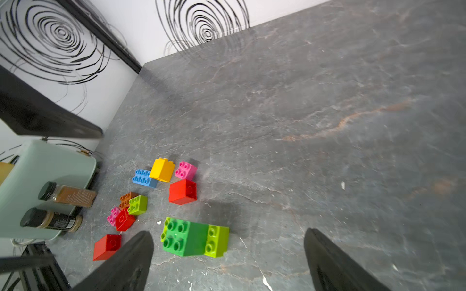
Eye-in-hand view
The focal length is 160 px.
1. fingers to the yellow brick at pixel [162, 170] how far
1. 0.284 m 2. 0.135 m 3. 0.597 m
1.
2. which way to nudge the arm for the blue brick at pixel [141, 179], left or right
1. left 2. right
1.
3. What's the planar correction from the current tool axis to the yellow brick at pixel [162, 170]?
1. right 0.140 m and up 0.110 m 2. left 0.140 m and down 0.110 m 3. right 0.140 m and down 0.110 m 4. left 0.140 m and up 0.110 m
2.
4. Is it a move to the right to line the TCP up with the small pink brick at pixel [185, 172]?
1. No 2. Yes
1.
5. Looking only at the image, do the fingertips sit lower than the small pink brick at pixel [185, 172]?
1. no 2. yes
2.
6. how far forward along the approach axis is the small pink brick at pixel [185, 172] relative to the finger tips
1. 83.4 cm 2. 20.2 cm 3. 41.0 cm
2.
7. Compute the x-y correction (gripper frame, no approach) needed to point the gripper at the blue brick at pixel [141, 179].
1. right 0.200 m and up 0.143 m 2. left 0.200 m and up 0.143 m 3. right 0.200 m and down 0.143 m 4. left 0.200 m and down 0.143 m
4.
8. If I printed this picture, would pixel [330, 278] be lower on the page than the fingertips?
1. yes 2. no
1.
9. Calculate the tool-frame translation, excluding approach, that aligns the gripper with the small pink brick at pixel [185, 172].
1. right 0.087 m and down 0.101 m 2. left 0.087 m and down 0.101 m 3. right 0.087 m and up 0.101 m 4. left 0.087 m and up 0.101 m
2.
